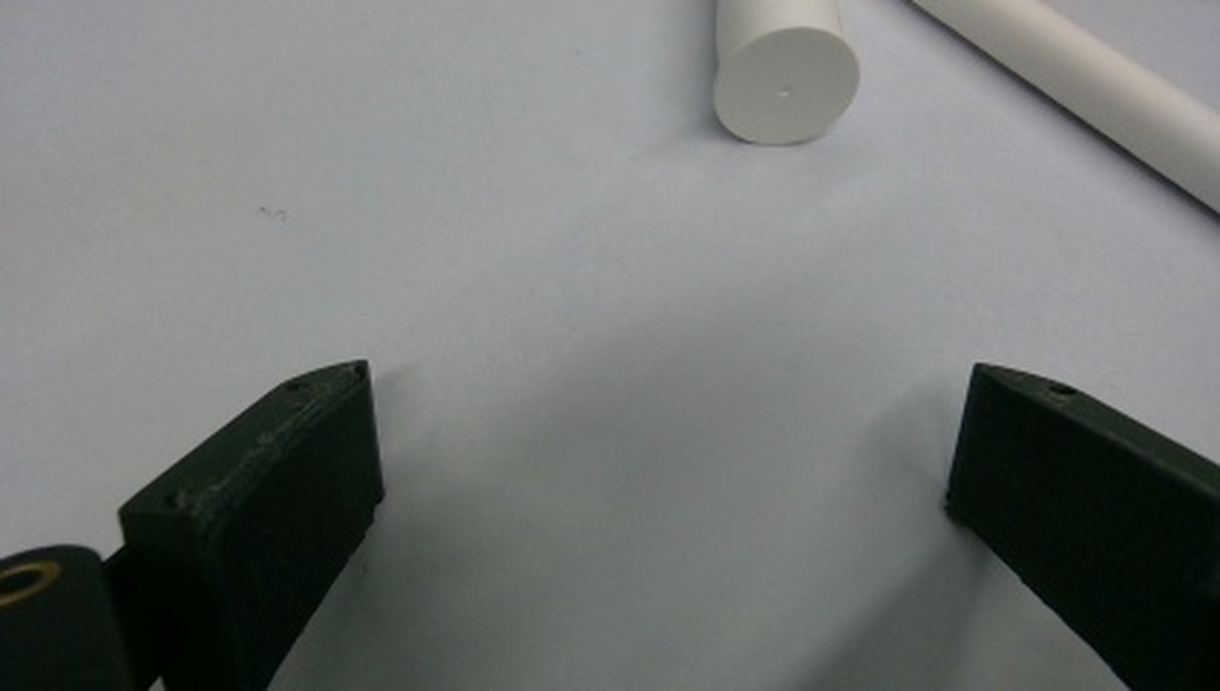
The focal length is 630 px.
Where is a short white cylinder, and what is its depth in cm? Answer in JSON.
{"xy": [789, 64], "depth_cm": 11.3}
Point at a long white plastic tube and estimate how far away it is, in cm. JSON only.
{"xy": [1140, 110], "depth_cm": 12.0}
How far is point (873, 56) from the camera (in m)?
0.141
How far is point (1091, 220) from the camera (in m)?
0.120
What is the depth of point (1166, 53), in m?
0.141
